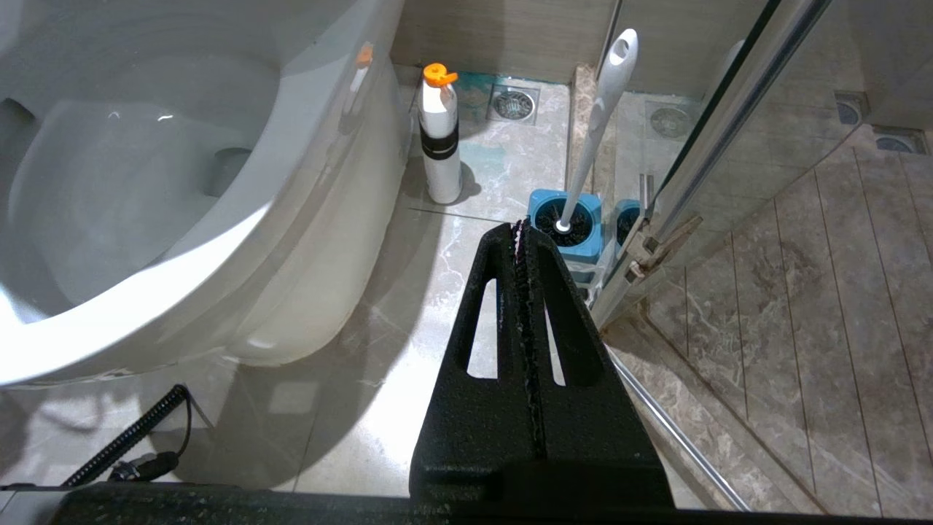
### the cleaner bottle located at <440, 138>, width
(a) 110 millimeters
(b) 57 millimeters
(b) 57 millimeters

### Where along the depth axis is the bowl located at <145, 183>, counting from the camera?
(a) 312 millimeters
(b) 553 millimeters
(b) 553 millimeters

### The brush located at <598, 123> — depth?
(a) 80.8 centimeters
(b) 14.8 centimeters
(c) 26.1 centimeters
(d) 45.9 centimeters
(d) 45.9 centimeters

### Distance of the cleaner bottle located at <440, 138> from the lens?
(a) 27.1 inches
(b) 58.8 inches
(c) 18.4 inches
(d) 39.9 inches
(a) 27.1 inches

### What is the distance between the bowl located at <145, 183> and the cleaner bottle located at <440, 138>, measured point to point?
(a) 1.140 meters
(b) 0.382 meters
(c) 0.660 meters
(b) 0.382 meters

